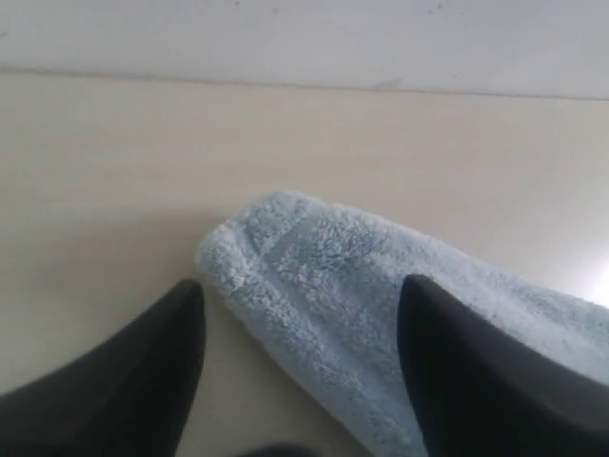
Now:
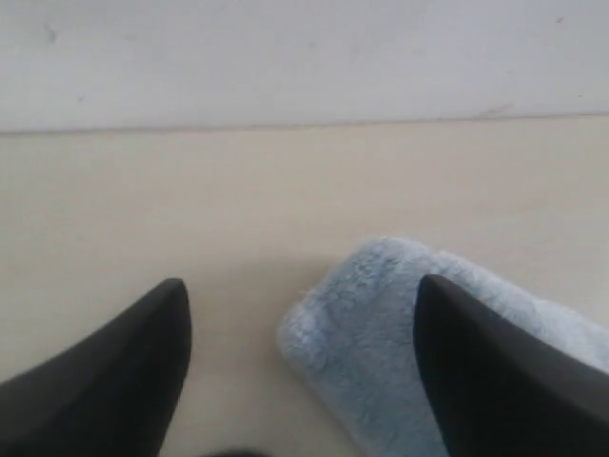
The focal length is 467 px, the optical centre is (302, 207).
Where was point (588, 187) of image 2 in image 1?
[470, 151]
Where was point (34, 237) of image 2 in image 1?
out of view
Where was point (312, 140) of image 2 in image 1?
[244, 95]
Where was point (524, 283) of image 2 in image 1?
[424, 225]
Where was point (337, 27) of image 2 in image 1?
out of view
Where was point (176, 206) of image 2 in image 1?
[117, 146]
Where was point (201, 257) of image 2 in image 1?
[146, 194]
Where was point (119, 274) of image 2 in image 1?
[65, 207]
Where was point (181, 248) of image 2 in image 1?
[125, 186]
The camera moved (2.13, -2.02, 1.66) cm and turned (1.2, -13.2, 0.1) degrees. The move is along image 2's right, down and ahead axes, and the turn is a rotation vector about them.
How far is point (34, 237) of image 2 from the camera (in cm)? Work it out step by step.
Same point in image 1: out of view, so can't triangulate
Depth by eye ≈ 16.8 cm
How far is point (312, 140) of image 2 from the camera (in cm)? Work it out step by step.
Same point in image 1: (244, 95)
Lens distortion: small
With the camera's turn undone = (244, 95) rotated by (-1.2, 13.2, -0.1) degrees = (352, 106)
Shift in x = 352 − 312 = 40 px
Pixels from centre = 352 − 302 = 50 px
Depth = (focal length × move right − pixels from centre × move ahead) / shift = (467 × 2.13 − 50 × 1.66) / 40 = (994.71 − 83) / 40 = 911.71 / 40 = 22.8 cm
